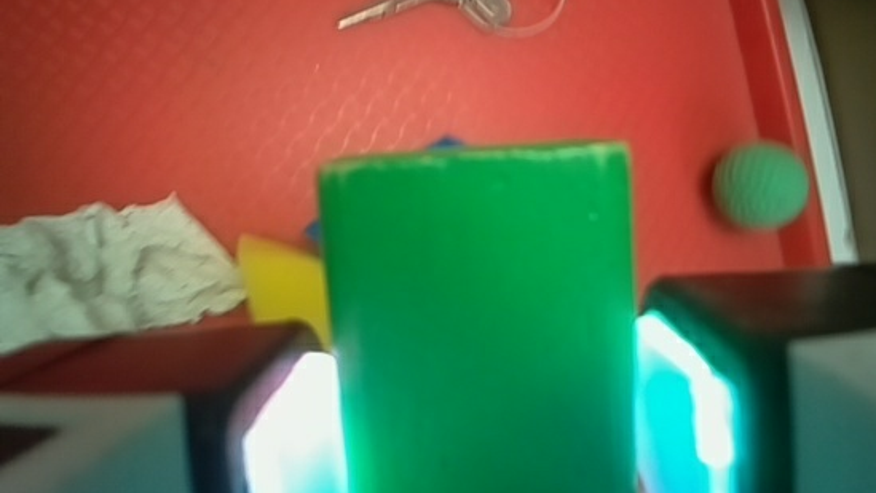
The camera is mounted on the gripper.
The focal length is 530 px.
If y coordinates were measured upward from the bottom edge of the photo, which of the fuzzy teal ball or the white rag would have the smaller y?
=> the white rag
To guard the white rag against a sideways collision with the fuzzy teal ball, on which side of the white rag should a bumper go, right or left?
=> right
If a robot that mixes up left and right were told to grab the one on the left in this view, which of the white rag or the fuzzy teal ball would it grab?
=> the fuzzy teal ball
